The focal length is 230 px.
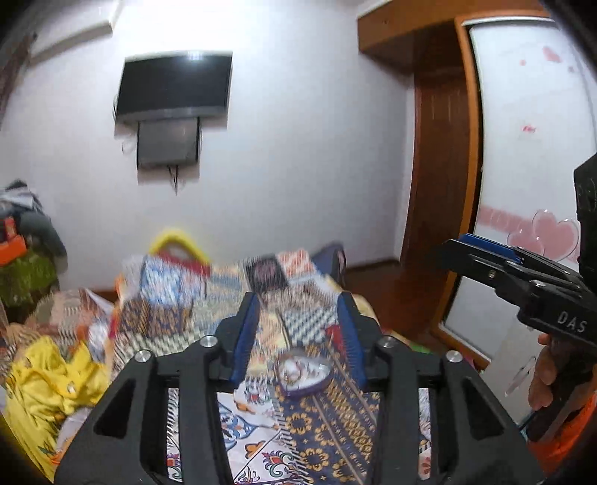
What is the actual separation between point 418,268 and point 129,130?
262.8cm

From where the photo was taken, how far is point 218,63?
3.442 ft

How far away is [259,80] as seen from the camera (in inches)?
49.71

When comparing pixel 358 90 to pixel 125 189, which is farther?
pixel 358 90

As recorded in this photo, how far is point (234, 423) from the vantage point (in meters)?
0.248

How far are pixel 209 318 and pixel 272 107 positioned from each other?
4.524ft

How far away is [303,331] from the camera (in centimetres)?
49.2

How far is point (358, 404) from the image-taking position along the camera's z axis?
0.298 m

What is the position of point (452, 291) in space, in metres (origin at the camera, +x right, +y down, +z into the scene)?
(0.891, 0.296, 1.099)

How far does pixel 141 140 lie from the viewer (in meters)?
1.017

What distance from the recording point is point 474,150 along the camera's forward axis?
2.820 ft

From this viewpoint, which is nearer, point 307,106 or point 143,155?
point 143,155

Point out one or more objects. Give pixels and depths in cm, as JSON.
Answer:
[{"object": "white wall", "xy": [299, 112], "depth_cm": 145.4}, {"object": "heart-shaped jewelry box", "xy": [304, 374], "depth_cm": 35.9}, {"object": "bed", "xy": [309, 432], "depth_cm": 25.6}]

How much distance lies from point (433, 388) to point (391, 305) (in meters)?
1.762

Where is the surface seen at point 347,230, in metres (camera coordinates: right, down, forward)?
(0.416, -0.083, 1.957)

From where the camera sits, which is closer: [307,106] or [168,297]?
[168,297]

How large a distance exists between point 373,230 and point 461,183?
944mm

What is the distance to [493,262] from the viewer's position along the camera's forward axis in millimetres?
100
